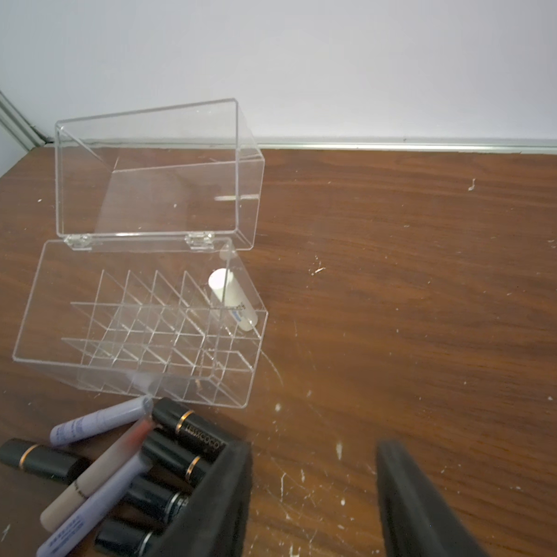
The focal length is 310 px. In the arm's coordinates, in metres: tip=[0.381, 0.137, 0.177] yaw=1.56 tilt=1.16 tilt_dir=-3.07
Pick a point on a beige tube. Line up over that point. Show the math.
Beige tube: pixel (80, 492)
Where the gripper would land: (339, 511)
Offset right in the picture ≈ -0.196 m
Offset up in the picture ≈ 0.011 m
Picture right, in the arm's axes = (cos(yaw), sin(yaw)) = (cos(1.56), sin(1.56)) = (0.011, 1.000)
Picture up, in the arm's axes = (-sin(yaw), cos(yaw)) = (-1.000, 0.011)
Move = offset right · picture right + offset up · picture up = -0.196 · (0.011, 1.000) + 0.011 · (-1.000, 0.011) = (-0.013, -0.196) m
Target = tip + move = (0.381, 0.137) + (-0.013, -0.196) = (0.368, -0.059) m
Distance to move = √((-0.013)² + (-0.196)²) = 0.196 m
Lined up before the move (within 0.02 m)? 0.196 ≥ 0.02, so no
